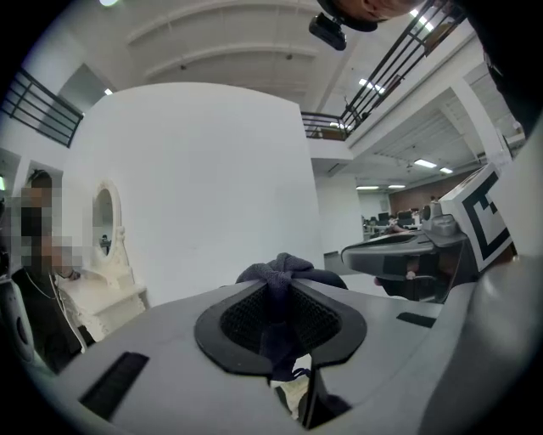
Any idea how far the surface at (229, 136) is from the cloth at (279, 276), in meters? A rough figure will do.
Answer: 0.95 m
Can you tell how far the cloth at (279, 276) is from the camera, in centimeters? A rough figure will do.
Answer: 10 cm
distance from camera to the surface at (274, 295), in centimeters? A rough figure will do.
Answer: 10 cm
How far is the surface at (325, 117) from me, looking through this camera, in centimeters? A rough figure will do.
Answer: 272 cm
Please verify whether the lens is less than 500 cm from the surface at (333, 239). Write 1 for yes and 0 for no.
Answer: 1
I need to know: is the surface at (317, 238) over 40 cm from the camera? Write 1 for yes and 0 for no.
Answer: 1
